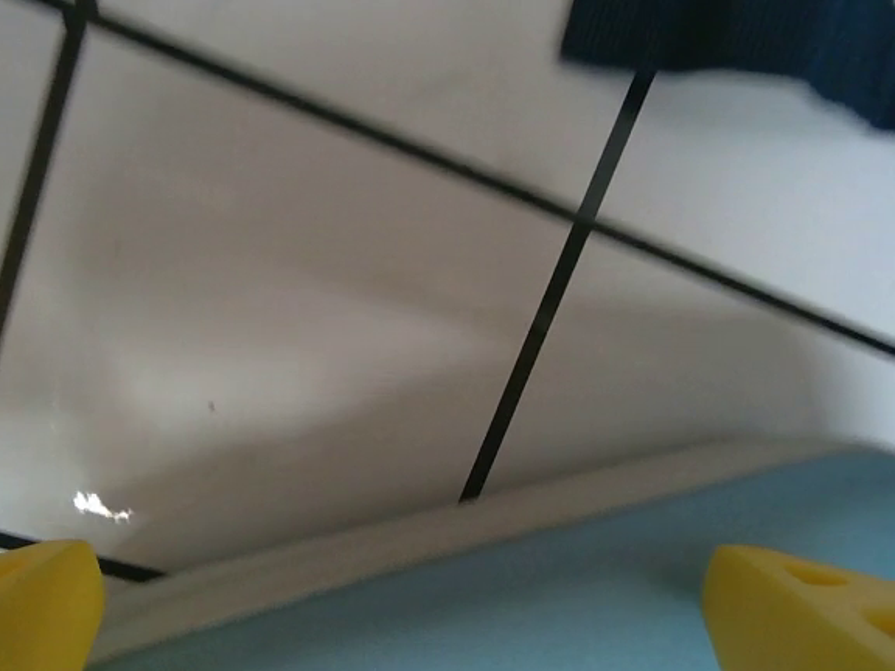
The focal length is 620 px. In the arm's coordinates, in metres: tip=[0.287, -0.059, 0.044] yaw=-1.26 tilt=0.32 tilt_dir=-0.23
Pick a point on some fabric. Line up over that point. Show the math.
Fabric: pixel (818, 27)
Where the gripper would land: (373, 478)
Offset right in the picture ≈ 0.084 m
Offset up in the picture ≈ 0.089 m
Picture right, in the arm's axes = (cos(yaw), sin(yaw)) = (cos(-1.26), sin(-1.26)) = (0.306, -0.952)
Picture up, in the arm's axes = (-sin(yaw), cos(yaw)) = (0.952, 0.306)
Move = offset right · picture right + offset up · picture up = 0.084 · (0.306, -0.952) + 0.089 · (0.952, 0.306) = (0.110, -0.053) m
New position = tip + move = (0.287, -0.059) + (0.110, -0.053) = (0.397, -0.112) m
Distance to move = √(0.110² + (-0.053)²) = 0.122 m
Lined up already (within 0.02 m)? 0.122 ≥ 0.02, so no
